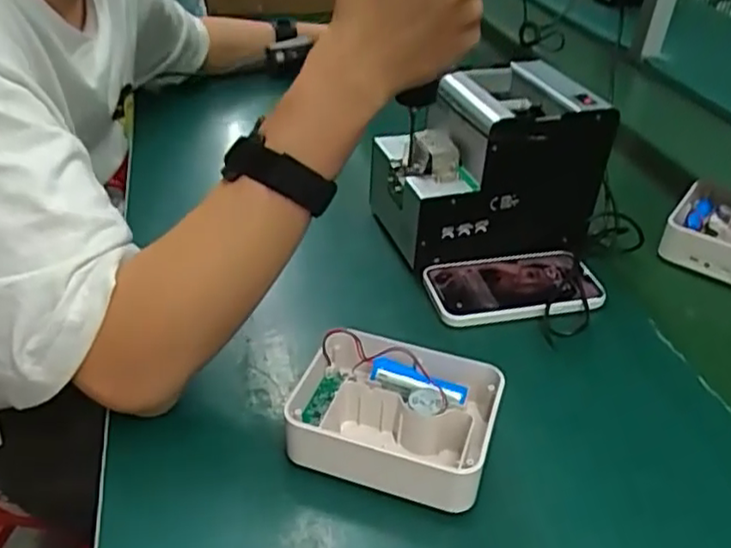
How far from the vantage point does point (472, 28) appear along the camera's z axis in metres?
0.42

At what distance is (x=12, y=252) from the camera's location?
402 mm

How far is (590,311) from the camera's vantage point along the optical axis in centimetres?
57.2

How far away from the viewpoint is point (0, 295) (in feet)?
1.33

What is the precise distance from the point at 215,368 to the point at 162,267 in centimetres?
11.4

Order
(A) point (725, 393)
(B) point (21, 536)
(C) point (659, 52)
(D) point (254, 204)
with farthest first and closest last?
(C) point (659, 52)
(B) point (21, 536)
(A) point (725, 393)
(D) point (254, 204)

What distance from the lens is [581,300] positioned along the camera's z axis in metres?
0.57

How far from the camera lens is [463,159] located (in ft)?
1.92

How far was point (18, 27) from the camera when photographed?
464mm

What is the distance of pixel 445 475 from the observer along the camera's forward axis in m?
0.39

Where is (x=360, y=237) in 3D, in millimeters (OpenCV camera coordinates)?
(-5, -35, 640)

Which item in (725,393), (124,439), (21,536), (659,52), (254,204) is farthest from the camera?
(659,52)

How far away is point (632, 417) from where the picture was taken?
1.525 feet

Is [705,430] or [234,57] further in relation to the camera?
[234,57]

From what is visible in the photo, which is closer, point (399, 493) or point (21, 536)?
point (399, 493)

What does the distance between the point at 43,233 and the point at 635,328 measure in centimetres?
45.5

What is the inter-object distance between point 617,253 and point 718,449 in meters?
0.26

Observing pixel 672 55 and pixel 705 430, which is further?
pixel 672 55

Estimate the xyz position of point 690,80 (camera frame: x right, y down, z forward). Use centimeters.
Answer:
(60.6, -36.2, 125.9)

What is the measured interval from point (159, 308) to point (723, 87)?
123.0 centimetres

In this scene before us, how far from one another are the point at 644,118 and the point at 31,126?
1191 mm

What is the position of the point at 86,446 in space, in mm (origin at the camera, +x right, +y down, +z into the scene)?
(-268, 165, 649)

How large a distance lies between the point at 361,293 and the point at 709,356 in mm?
314
